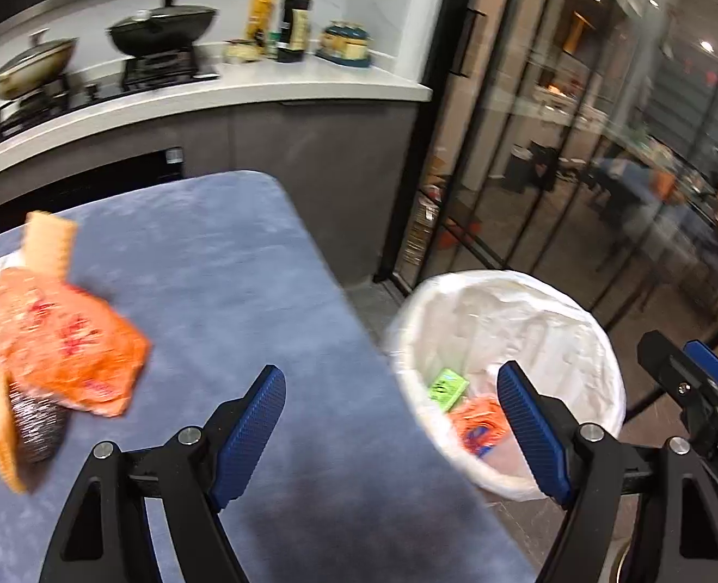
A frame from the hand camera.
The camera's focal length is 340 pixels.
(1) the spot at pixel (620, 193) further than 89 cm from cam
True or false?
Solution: false
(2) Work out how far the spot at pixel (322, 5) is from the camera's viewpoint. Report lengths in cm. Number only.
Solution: 91.3
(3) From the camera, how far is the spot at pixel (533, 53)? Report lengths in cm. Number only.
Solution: 53.2
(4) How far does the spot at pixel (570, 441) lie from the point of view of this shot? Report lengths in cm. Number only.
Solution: 6.8
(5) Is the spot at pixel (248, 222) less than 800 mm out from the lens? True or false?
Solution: true
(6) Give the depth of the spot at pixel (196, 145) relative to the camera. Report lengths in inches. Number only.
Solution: 24.7
